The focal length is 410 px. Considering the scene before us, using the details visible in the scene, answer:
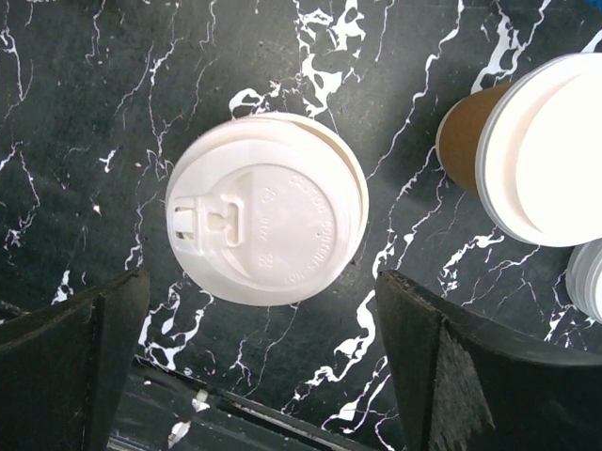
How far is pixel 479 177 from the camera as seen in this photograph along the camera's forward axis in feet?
0.651

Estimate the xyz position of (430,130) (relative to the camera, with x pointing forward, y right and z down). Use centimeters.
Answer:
(27.9, 8.7, -6.4)

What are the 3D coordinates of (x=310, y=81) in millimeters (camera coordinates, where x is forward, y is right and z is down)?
(262, 6, -92)

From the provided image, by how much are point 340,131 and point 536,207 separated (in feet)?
0.424

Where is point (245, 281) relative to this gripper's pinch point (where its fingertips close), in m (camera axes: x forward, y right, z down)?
(0.035, -0.010, 0.006)

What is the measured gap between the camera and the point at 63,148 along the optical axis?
259 millimetres

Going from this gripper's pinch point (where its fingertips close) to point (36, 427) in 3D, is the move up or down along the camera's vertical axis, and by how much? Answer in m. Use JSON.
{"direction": "down", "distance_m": 0.022}

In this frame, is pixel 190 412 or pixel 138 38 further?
pixel 190 412

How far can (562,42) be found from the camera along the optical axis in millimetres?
270

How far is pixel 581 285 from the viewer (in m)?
0.305

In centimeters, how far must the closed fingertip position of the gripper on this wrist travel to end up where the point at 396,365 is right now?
5.5

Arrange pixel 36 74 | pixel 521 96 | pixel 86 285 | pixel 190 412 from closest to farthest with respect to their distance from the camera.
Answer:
pixel 521 96
pixel 36 74
pixel 86 285
pixel 190 412

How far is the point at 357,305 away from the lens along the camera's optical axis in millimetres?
311

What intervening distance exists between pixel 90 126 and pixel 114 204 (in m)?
0.053

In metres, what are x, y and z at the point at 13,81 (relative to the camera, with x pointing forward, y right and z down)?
(0.244, -0.179, -0.090)

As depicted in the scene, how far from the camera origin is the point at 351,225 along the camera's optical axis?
179 millimetres

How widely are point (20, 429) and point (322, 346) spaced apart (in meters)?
0.261

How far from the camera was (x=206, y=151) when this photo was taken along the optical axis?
165 mm

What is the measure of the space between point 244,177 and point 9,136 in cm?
18.9

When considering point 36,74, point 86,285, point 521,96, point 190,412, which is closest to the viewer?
point 521,96

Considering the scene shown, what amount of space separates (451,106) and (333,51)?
87 mm

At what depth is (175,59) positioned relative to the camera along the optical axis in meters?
0.251

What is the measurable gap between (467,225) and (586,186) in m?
0.116

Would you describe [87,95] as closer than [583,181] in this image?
No

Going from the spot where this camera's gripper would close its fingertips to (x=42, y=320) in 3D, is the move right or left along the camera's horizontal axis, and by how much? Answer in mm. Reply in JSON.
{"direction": "left", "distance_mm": 44}

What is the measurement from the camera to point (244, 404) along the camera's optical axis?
327 mm

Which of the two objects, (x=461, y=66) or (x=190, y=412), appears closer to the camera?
(x=461, y=66)
